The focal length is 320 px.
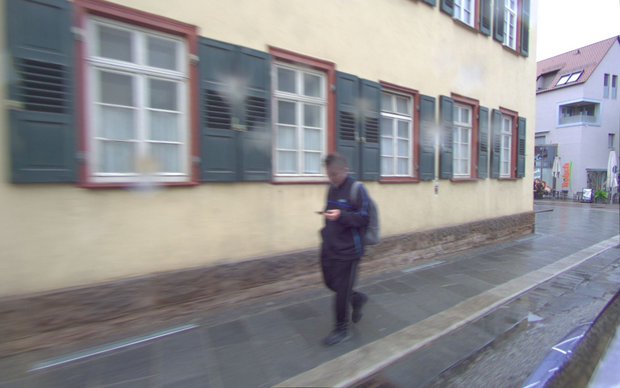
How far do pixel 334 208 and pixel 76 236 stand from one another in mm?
2269

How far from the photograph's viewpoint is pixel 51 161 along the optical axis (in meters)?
2.68

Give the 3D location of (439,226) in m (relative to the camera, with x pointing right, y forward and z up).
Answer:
(2.61, 6.24, -0.67)

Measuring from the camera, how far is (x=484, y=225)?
7171 millimetres

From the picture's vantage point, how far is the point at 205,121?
3443 mm

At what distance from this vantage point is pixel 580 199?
2774cm

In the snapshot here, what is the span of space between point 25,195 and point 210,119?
1698 mm

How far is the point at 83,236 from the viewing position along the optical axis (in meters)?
2.83

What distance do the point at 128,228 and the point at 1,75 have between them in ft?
4.94

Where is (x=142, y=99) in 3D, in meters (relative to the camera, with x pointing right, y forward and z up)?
(-1.65, 3.23, 0.88)

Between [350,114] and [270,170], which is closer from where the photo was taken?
[270,170]

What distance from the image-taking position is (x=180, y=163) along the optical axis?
346 centimetres

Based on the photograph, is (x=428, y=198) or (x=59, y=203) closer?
(x=59, y=203)

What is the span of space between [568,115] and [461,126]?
1414 inches

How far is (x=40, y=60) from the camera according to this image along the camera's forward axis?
2642 mm

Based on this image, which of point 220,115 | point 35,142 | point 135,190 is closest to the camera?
point 35,142

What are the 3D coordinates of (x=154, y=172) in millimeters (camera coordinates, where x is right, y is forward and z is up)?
(-1550, 3287, 179)

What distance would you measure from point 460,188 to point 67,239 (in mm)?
6557

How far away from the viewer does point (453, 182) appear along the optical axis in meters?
6.45

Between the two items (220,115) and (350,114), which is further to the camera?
(350,114)

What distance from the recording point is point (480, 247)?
7019 mm

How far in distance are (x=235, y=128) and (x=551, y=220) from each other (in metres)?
13.1

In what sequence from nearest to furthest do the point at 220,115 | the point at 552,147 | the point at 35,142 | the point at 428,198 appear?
the point at 35,142, the point at 220,115, the point at 428,198, the point at 552,147
